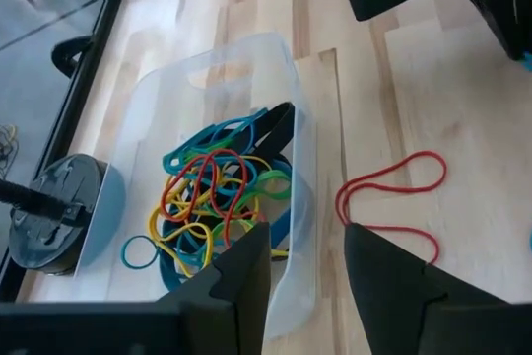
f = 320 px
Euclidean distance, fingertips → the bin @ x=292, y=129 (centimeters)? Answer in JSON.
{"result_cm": 14.4}

